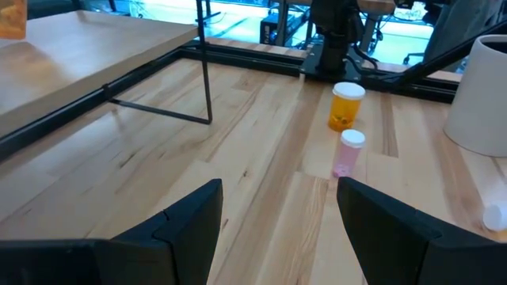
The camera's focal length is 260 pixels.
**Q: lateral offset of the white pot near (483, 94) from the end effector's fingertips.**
294 mm right.

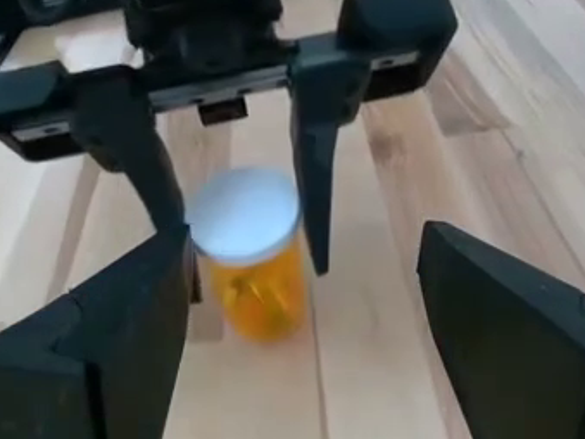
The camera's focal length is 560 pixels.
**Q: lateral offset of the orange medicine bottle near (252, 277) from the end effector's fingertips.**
12 mm left.

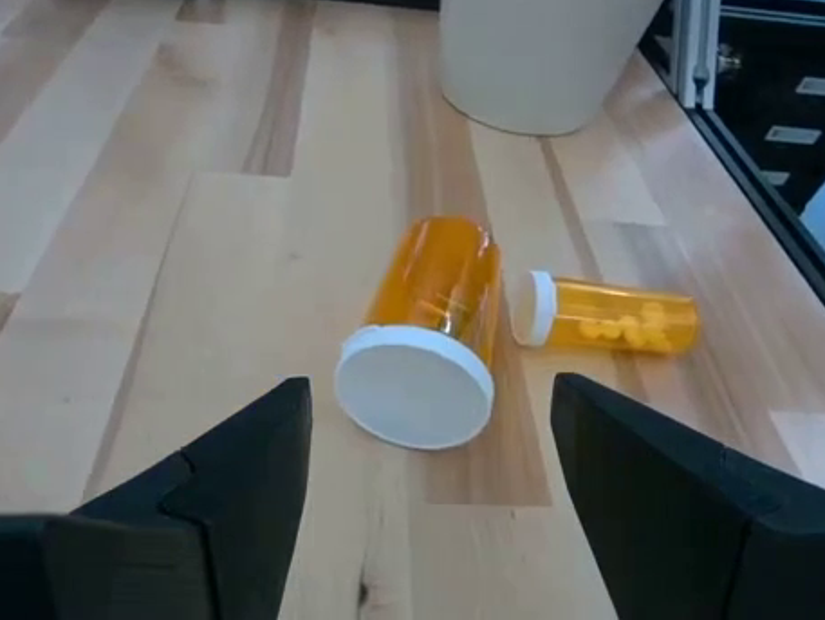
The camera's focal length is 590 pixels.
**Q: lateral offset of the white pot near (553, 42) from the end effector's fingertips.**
73 mm right.

